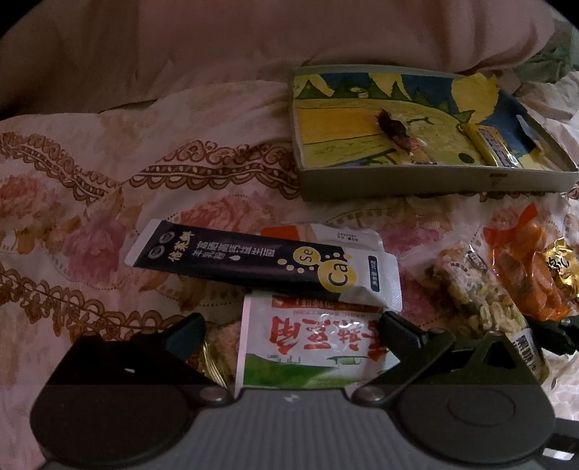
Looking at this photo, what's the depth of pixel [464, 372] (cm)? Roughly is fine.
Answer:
6 centimetres
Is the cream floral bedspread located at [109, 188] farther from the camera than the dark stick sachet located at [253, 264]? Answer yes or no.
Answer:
yes
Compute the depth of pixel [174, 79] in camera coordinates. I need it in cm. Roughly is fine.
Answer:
43 centimetres
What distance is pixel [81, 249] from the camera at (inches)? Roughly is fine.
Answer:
8 inches
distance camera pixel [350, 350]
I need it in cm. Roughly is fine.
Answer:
13 centimetres
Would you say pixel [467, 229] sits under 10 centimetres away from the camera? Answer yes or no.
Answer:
no
